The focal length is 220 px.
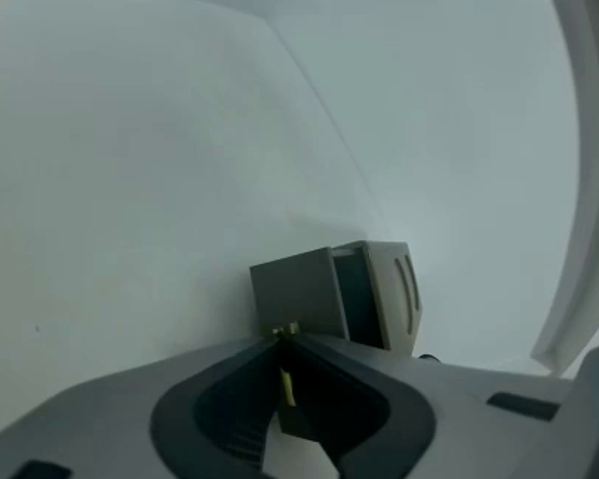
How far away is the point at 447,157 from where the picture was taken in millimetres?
442

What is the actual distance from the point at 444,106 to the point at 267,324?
515mm

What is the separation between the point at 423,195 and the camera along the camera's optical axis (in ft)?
1.693

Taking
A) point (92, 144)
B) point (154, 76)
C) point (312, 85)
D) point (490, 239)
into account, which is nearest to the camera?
point (92, 144)

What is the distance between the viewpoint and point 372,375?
6.7cm

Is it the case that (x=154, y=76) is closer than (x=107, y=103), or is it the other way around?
(x=107, y=103)

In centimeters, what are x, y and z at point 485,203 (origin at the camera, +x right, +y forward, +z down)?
(47.5, 48.2, -8.4)

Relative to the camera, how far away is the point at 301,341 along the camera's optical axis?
97mm

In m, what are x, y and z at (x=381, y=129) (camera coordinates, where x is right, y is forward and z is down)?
(0.181, 0.443, -0.236)

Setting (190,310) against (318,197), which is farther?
(318,197)

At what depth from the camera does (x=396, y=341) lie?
160mm

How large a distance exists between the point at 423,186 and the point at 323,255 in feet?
1.633

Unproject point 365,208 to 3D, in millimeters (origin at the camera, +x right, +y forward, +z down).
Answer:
(139, 460, -64)

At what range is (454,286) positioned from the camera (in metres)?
0.689

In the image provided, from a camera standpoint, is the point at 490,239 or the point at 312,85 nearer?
the point at 312,85

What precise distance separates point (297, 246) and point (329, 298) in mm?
101

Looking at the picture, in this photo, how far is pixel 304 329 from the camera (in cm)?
11.8

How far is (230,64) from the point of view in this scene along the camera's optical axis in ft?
0.643

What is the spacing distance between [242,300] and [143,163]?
0.103 m

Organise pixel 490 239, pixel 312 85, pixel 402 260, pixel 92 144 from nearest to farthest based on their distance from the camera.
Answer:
pixel 92 144
pixel 402 260
pixel 312 85
pixel 490 239

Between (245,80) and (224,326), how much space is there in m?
0.247

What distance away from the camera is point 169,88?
0.126m

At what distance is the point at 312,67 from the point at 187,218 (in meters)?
0.443
